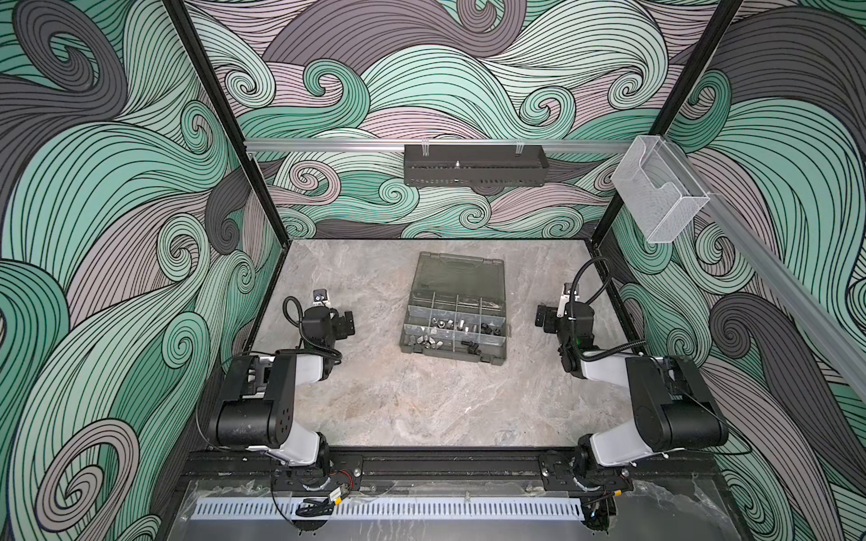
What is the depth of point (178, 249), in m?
0.75
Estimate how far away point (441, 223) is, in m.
1.22
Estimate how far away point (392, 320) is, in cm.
102.0
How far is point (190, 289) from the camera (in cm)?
78.8
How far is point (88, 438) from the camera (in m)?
0.55
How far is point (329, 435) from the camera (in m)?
0.81
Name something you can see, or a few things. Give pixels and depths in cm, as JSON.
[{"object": "black hex bolt", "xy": [472, 349], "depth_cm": 93.4}, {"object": "white slotted cable duct", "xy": [338, 508], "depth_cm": 71.2}]
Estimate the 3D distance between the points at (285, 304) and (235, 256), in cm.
29.3
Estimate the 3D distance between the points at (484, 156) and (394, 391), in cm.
71.4
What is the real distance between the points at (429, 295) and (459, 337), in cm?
15.9
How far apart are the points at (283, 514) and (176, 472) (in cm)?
26.7
